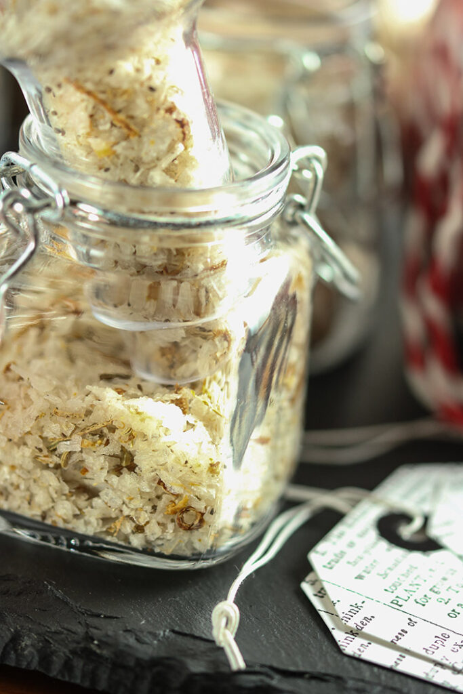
Of the hole in paper tag at (398,538) and the jar rim at (175,198), which one is farther from the camera?
a) the jar rim
b) the hole in paper tag
b
Check: the wire bail clasp at (308,219) nearer than 40 cm to camera?
a) Yes
b) No
a
Guess how far the spot at (123,514) is from the lens.
a) 51 cm
b) 28 cm
c) 95 cm
b
Length of the straight line joining the spot at (232,414) and the wire bail clasp at (308,219)?
a) 16 cm
b) 5 cm
c) 9 cm
d) 29 cm
b
The spot at (218,514) is how far from the camera?
a) 20 cm
b) 28 cm
b
How far back from the lens is the spot at (39,567)?
a) 18 cm
b) 48 cm
c) 29 cm
c
What distance separates the spot at (232,414) from the camera?
a) 9 cm
b) 13 cm
c) 19 cm
d) 28 cm
d
